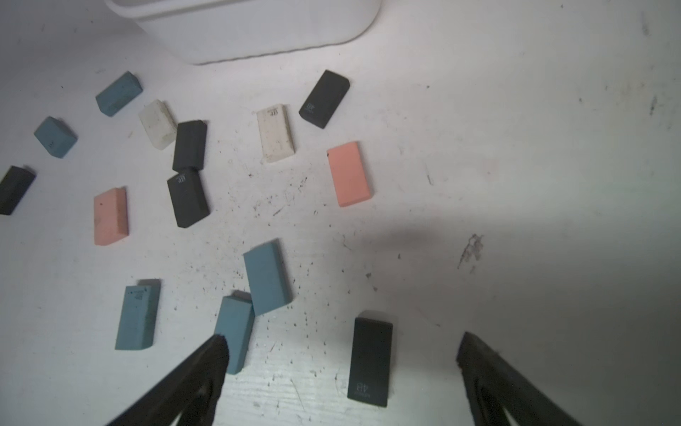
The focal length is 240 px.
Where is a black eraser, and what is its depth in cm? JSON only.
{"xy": [332, 86], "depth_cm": 20.6}
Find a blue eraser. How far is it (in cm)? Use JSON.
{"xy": [124, 89], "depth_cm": 25.4}
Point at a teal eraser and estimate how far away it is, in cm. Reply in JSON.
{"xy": [136, 326], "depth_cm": 18.6}
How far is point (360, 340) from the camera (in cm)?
15.6
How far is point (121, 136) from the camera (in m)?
0.25
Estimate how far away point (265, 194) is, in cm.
20.4
